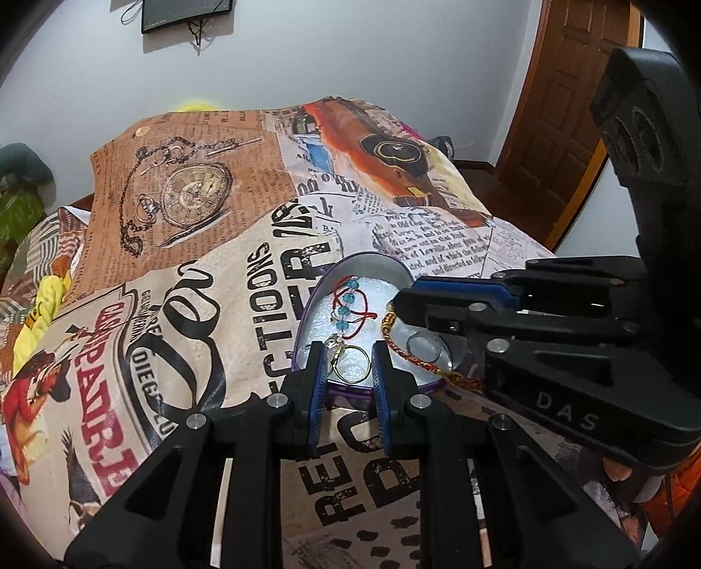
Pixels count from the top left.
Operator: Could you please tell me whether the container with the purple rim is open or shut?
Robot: It is open.
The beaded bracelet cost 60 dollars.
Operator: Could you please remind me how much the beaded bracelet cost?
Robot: 60 dollars
Operator: At what distance from the camera does the bedspread seen at (x=219, y=307) appear (mm)? Answer in a sentence.
Robot: Looking through the camera, the bedspread seen at (x=219, y=307) is about 189 mm away.
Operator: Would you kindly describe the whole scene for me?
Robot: A purple-rimmed container holding a beaded piece, colourful cords and ring-shaped items sits on fabric printed with lettering and vintage-style pictures. Black gripper jaws are in the foreground, and another black gripper marked "DAS" reaches in from the right. Behind them are a pale wall and a brown wooden door.
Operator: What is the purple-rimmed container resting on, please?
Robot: A printed fabric cover, apparently on a bed.
